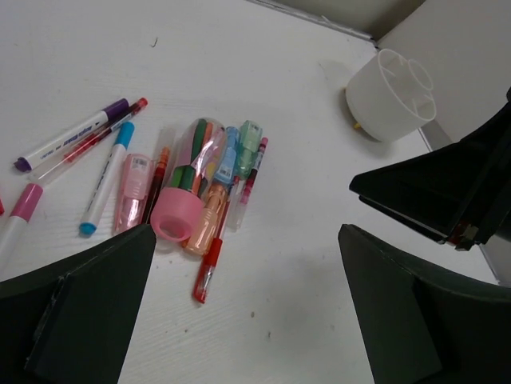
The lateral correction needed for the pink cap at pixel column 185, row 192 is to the left.
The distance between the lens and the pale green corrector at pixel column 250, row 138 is 394 mm.
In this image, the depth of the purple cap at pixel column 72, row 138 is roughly 281 mm.
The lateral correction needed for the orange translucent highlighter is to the left.
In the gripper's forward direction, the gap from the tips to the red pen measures 56 mm.
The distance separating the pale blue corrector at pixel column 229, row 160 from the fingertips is 224 mm.
